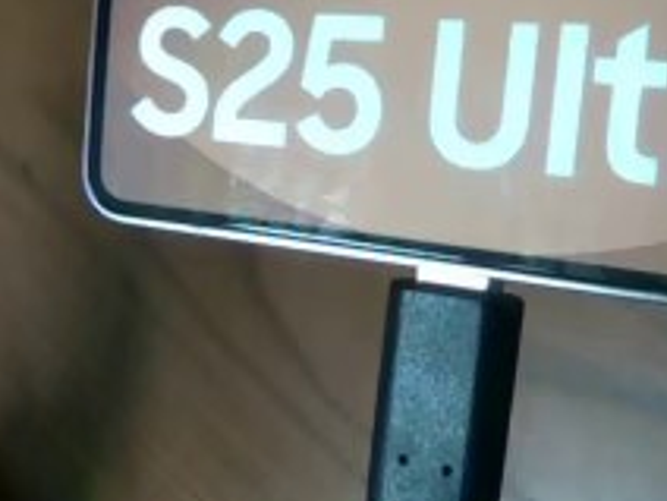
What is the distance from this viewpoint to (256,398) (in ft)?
1.21

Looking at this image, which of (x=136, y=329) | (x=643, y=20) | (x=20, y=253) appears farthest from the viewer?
(x=20, y=253)

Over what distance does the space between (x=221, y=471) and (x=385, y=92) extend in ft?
1.01

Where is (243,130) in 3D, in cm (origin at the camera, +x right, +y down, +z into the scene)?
(-0.8, -1.0, 8.8)

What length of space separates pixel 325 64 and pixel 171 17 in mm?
15

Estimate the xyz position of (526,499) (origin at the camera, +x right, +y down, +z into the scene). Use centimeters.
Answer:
(6.0, 7.6, 31.0)

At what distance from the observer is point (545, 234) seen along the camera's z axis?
0.08m

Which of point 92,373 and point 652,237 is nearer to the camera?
point 652,237

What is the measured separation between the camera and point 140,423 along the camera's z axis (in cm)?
39.7

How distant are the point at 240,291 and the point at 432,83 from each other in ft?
0.98

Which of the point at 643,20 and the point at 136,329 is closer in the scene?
the point at 643,20

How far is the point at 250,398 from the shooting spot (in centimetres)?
37.0

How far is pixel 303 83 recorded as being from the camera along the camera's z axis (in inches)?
3.37

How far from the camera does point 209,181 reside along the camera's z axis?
0.295 feet

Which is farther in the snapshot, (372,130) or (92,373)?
(92,373)

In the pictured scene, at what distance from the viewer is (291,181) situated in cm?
8.7

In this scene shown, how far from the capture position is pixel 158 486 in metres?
0.39

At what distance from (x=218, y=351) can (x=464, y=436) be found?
0.30 m

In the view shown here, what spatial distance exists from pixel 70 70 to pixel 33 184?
0.05 meters

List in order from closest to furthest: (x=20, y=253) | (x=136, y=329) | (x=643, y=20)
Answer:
1. (x=643, y=20)
2. (x=136, y=329)
3. (x=20, y=253)

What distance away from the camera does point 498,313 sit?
8.6 cm

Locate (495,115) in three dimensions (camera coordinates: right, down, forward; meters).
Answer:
(0.013, -0.011, 0.079)

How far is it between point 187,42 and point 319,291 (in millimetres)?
272
